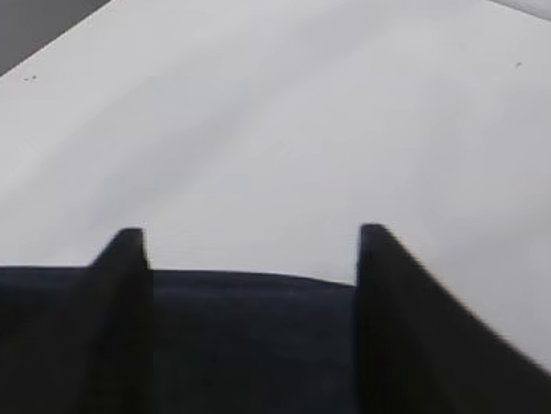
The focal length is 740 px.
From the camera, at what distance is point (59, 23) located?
1.422 meters

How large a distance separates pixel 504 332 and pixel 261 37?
1.121 ft

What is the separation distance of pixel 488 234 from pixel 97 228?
0.268 m

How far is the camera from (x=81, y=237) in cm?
52.1

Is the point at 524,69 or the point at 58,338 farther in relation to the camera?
the point at 524,69

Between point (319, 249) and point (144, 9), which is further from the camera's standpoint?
point (144, 9)

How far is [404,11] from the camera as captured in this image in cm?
54.1

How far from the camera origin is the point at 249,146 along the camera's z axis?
0.510 meters

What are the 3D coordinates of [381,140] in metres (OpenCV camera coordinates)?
(0.066, -0.041, 0.460)

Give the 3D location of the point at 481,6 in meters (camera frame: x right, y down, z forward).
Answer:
(0.142, -0.137, 0.505)

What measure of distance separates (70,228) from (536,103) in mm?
323

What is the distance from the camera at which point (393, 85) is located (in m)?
0.490

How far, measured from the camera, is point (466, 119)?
44.3 centimetres

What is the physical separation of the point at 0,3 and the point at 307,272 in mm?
1120

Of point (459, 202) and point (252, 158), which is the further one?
point (252, 158)

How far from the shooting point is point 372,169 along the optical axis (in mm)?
447

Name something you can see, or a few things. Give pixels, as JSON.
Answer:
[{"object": "fabric", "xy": [251, 393]}]

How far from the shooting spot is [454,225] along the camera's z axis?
15.59 inches
